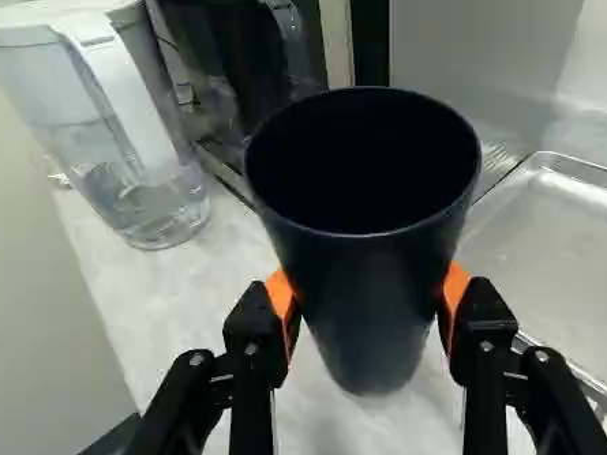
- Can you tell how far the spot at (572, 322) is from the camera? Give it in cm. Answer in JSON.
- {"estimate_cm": 24.1}
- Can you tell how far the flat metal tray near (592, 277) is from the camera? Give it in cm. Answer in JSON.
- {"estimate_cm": 26.8}
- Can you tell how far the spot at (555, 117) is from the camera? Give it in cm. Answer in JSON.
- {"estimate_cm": 39.7}
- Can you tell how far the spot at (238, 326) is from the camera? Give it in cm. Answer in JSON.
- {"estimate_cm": 12.8}
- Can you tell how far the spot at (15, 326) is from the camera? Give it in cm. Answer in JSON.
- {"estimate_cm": 83.3}
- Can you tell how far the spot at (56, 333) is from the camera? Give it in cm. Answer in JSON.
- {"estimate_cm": 89.8}
